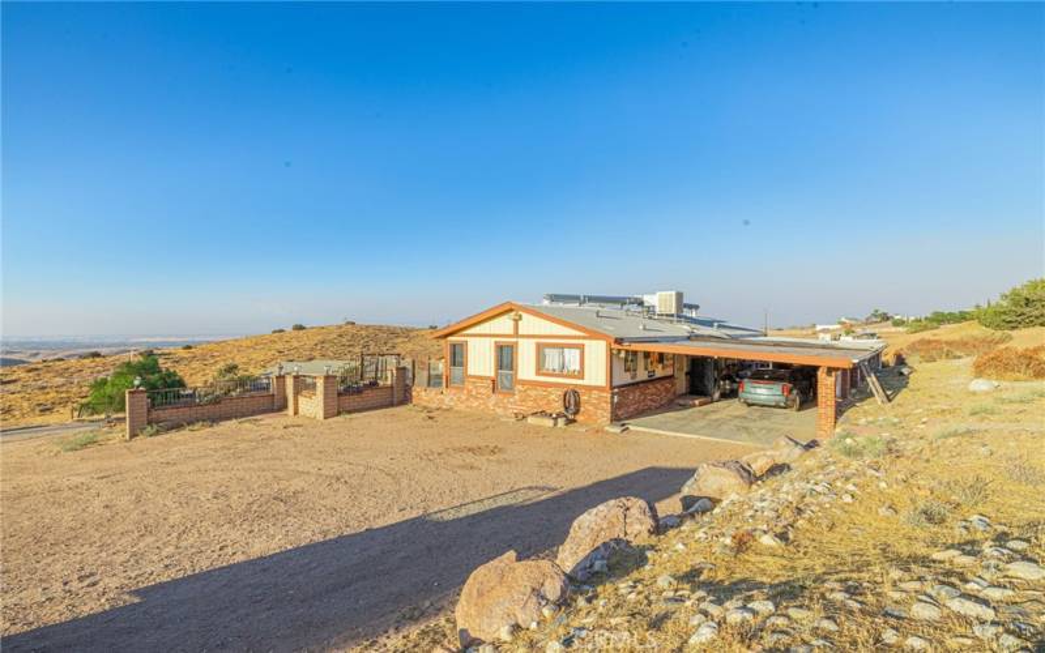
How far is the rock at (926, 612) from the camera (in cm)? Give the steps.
Endpoints: (910, 608), (942, 613)
True span ≈ 18.9 cm
Span in the image = √((942 − 910)² + (613 − 608)²) = 32 px
Focal length ≈ 500 px
Depth = focal length × true span ÷ span in the image = 500 × 18.9 ÷ 32 = 295.3 cm
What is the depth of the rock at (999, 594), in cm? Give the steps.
Endpoints: (980, 593), (1014, 594)
True span ≈ 21.2 cm
Span in the image = √((1014 − 980)² + (594 − 593)²) = 34 px
Depth = focal length × true span ÷ span in the image = 500 × 21.2 ÷ 34 = 311.8 cm
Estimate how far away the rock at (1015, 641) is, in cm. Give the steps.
Endpoints: (994, 645), (1032, 645)
True span ≈ 19.4 cm
Span in the image = 1032 − 994 = 38 px
Depth = focal length × true span ÷ span in the image = 500 × 19.4 ÷ 38 = 255.3 cm
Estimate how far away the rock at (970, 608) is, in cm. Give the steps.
Endpoints: (945, 602), (996, 615)
True span ≈ 30.3 cm
Span in the image = √((996 − 945)² + (615 − 602)²) = 53 px
Depth = focal length × true span ÷ span in the image = 500 × 30.3 ÷ 53 = 285.8 cm
